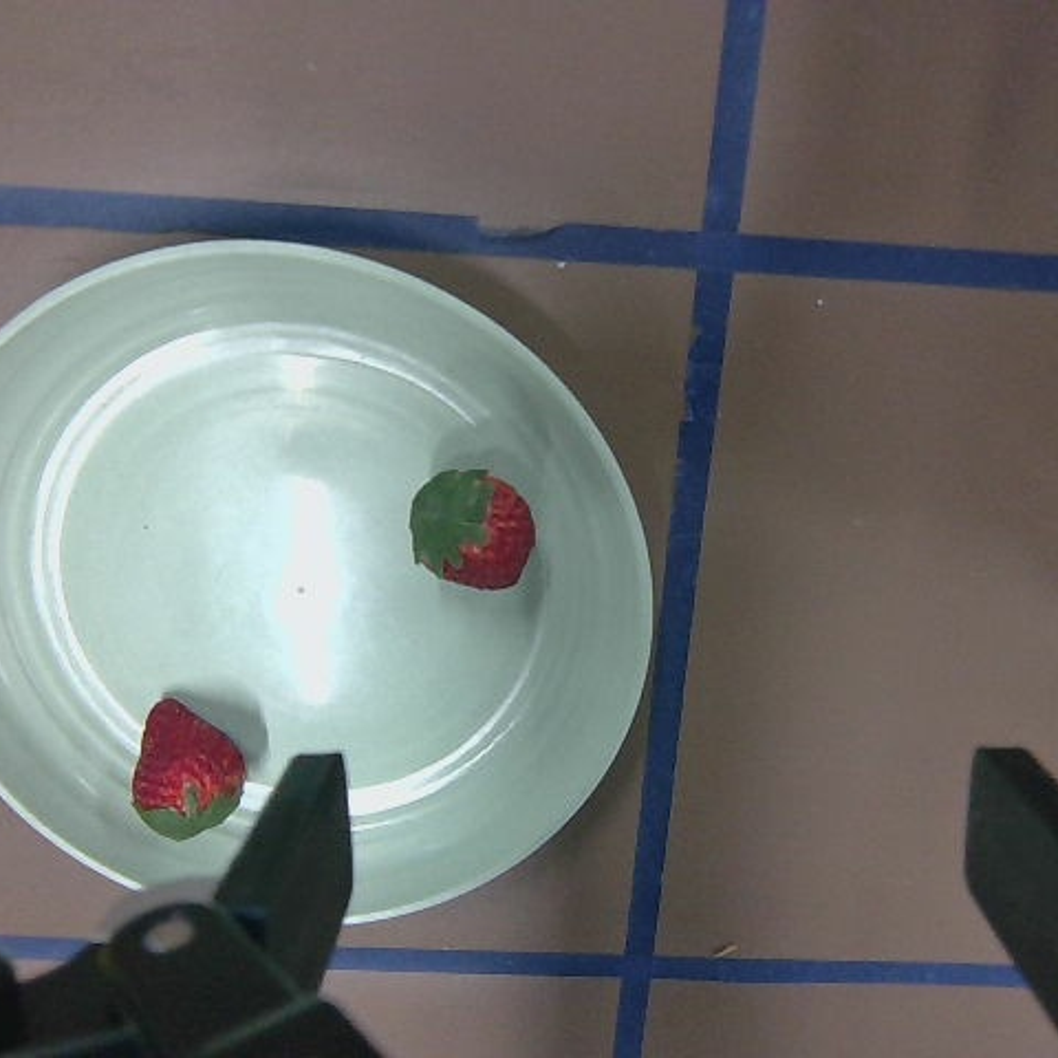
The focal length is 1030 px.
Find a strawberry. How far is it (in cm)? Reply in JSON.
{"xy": [472, 527], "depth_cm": 26.1}
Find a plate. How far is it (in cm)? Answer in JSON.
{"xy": [170, 472], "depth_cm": 28.1}
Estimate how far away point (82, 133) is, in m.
0.257
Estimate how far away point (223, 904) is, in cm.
10.7
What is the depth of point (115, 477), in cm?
28.0
